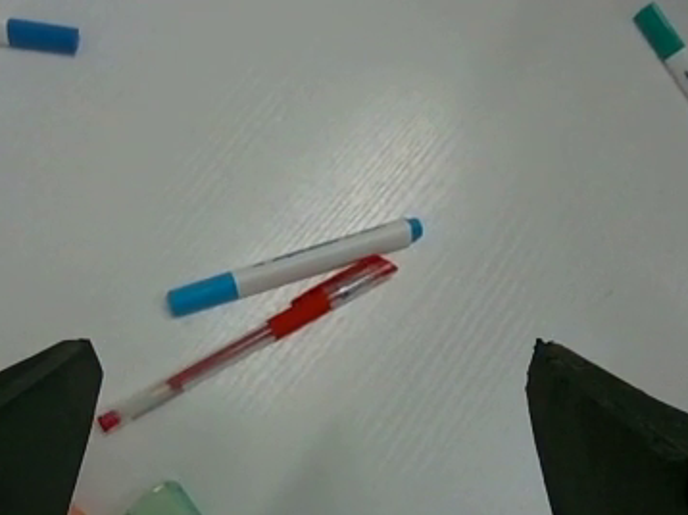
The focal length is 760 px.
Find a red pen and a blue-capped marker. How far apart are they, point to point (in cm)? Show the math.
Red pen: at (368, 273), depth ≈ 35.6 cm
Blue-capped marker: at (325, 256), depth ≈ 35.2 cm
Offset across the image ≈ 2.1 cm
Depth offset = 35.6 - 35.2 = 0.4 cm
Distance = √(offset across the image² + depth offset²) = √(2.1² + 0.4²) = 2.1 cm
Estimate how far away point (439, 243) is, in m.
0.37
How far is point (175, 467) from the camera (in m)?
0.33
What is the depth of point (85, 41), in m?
0.36
